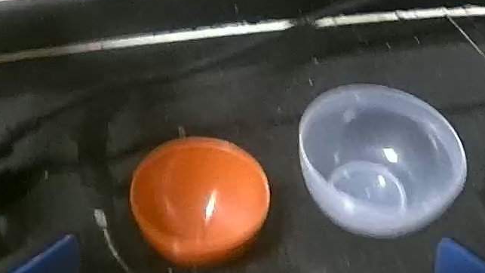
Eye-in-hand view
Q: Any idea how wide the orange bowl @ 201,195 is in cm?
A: Something like 6.4 centimetres.
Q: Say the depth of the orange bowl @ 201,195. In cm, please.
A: It's roughly 28.3 centimetres from the lens.
